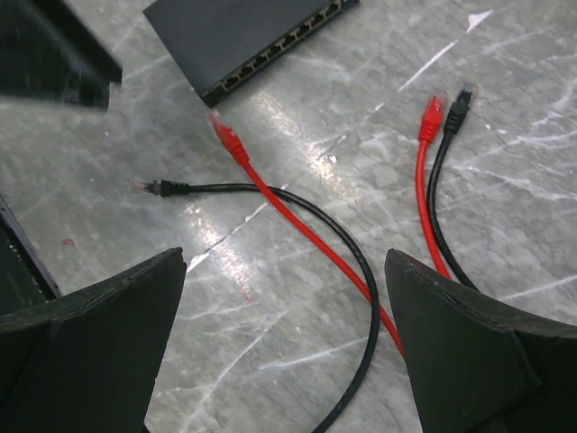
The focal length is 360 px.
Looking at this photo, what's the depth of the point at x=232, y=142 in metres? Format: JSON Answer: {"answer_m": 0.273}
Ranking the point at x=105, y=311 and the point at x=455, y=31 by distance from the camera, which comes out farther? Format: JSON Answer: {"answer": "point at x=455, y=31"}
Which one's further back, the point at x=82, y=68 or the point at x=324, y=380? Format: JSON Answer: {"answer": "point at x=324, y=380"}
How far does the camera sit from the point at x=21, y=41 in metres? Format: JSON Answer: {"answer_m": 0.144}
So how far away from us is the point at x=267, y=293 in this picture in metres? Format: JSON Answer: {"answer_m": 0.281}
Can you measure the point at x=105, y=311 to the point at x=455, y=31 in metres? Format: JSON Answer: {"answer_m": 0.316}
